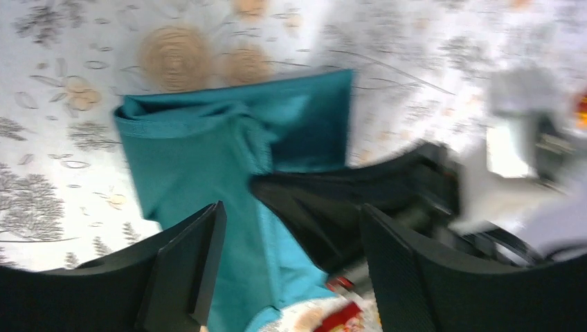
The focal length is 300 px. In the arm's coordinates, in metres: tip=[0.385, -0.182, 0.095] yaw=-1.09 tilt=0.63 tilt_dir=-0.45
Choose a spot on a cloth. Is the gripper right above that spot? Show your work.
Cloth: at (208, 137)
Where the gripper would land: (241, 154)
Error right in the image ≈ -0.020 m
Error up in the image ≈ 0.016 m
Image right, in the arm's axes = (cos(yaw), sin(yaw)) = (cos(-1.09), sin(-1.09)) = (0.462, -0.887)
Image up, in the arm's axes = (-sin(yaw), cos(yaw)) = (0.887, 0.462)
Move = error right × image right + error up × image up = -0.020 × (0.462, -0.887) + 0.016 × (0.887, 0.462) = (0.005, 0.025) m
Goal = tip + move = (0.385, -0.182) + (0.005, 0.025) = (0.390, -0.157) m
Length of the move = √(0.005² + 0.025²) = 0.025 m
Lined up (within 0.02 m)? 0.025 ≥ 0.02, so no
